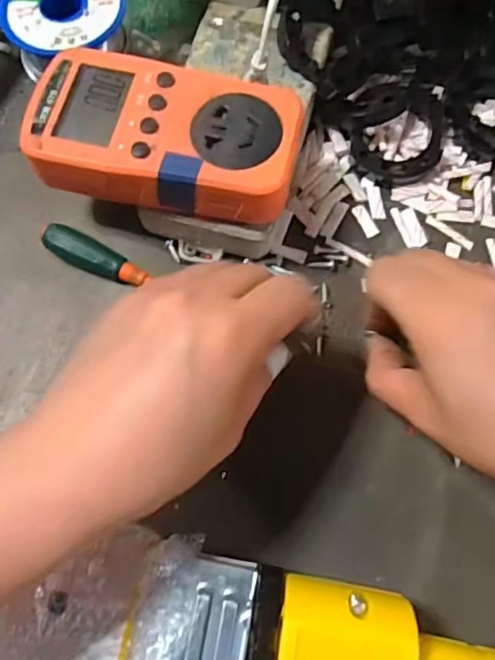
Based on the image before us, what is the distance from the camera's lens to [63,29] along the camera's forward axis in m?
0.285

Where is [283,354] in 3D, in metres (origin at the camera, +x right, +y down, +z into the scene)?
(0.015, 0.010, 0.249)

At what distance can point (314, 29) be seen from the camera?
323 millimetres

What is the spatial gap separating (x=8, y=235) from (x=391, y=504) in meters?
0.249

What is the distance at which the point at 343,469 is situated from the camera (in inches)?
11.02

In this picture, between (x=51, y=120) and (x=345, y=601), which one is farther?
(x=51, y=120)

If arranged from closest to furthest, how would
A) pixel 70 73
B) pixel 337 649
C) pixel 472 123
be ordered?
1. pixel 337 649
2. pixel 70 73
3. pixel 472 123

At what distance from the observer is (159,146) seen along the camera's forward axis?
0.256m

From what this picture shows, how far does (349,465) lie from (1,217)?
0.234 meters

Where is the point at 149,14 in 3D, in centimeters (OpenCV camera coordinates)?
(-6.0, -19.3, 33.9)

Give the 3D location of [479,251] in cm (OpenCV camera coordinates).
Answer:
(12.6, -4.3, 31.7)

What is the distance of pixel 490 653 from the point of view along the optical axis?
0.227 metres

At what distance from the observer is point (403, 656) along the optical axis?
21.0cm

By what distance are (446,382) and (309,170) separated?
15.8 cm

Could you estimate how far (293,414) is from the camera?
297 mm

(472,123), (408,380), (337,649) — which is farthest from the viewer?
(472,123)

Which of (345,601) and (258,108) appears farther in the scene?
(258,108)

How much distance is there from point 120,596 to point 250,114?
220 mm

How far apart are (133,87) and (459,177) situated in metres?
0.188

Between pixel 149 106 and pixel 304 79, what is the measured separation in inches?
3.86

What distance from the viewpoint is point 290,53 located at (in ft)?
0.998

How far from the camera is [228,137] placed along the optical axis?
0.259 m

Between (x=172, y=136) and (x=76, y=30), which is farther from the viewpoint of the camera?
(x=76, y=30)
